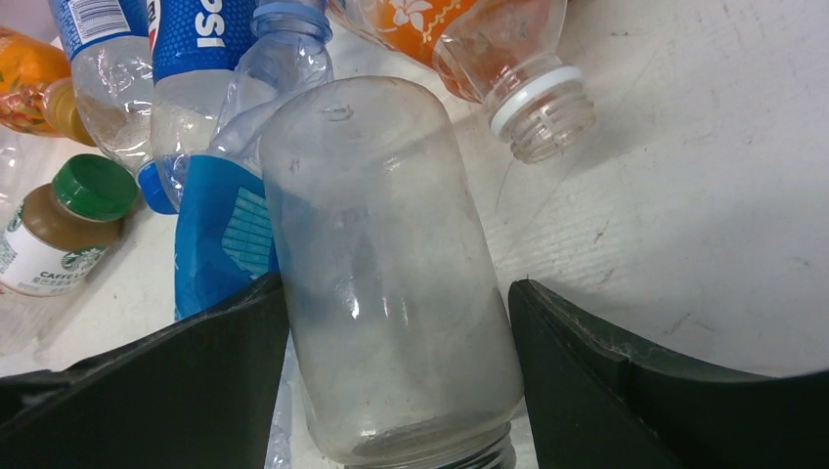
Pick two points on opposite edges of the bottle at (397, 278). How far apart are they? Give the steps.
True size ≈ 6.2 cm
Endpoints: (287, 299), (491, 262)
Apparent size = √((491 - 287)² + (299 - 262)²) = 207 px
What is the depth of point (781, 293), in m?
0.13
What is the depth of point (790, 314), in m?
0.13
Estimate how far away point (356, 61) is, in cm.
21.2
